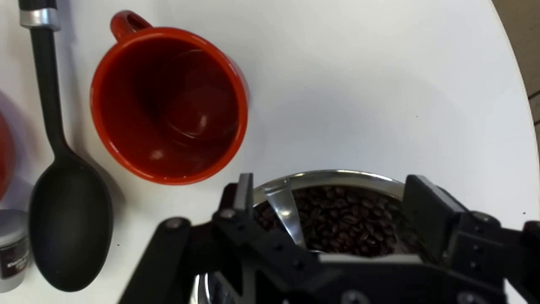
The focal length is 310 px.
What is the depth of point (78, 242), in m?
0.264
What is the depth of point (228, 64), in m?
0.170
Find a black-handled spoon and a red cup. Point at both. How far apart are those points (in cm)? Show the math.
Black-handled spoon: at (69, 223), depth ≈ 26.4 cm
Red cup: at (168, 106), depth ≈ 25.6 cm
Gap in the image plane ≈ 13.1 cm
Depth gap = 26.4 - 25.6 = 0.8 cm
Distance = √(gap in the image plane² + depth gap²) = √(13.1² + 0.8²) = 13.1 cm
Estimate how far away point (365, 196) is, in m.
0.247
